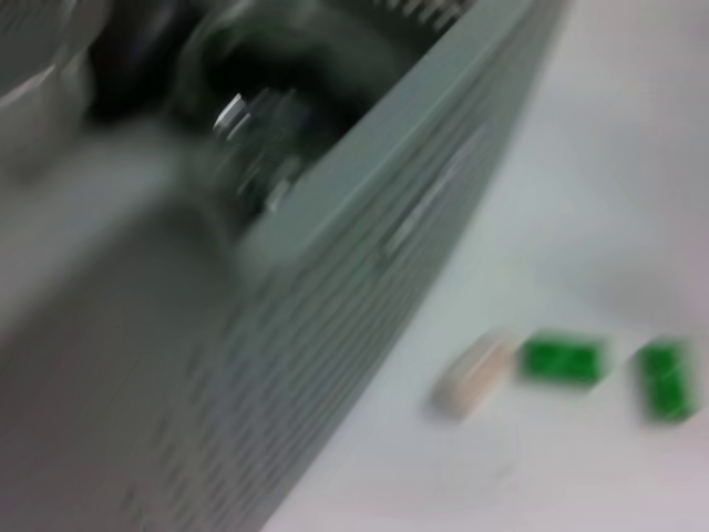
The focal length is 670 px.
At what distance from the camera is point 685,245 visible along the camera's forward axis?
1.031ft

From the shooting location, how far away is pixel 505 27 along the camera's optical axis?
135 millimetres

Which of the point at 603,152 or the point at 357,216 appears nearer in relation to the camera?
the point at 357,216

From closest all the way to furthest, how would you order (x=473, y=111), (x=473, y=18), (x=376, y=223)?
(x=473, y=18) < (x=376, y=223) < (x=473, y=111)

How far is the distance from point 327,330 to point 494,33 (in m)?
0.08

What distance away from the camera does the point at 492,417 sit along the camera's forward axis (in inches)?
10.36

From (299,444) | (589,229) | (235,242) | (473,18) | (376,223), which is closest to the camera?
(235,242)

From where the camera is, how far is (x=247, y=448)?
16.7 centimetres

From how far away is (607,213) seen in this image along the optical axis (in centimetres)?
32.3

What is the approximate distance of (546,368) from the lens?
0.28 m

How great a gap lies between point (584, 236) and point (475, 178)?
0.09 m

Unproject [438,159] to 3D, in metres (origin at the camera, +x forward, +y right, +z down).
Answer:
(0.176, 0.024, -0.029)

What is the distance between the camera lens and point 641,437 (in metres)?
0.26

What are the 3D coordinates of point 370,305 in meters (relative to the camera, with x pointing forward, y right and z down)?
(0.196, 0.007, 0.010)

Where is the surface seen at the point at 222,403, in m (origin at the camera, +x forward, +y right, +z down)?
(0.136, -0.025, 0.027)

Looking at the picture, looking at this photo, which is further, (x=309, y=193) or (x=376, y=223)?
(x=376, y=223)

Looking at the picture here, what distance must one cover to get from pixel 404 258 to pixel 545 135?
18.2 centimetres

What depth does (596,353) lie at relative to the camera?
28.1 centimetres

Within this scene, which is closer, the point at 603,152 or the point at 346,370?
the point at 346,370

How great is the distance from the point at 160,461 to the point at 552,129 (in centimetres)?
28.9

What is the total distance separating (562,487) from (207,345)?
0.18 metres

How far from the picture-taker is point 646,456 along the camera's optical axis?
0.26 meters

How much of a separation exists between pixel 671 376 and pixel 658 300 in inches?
1.44
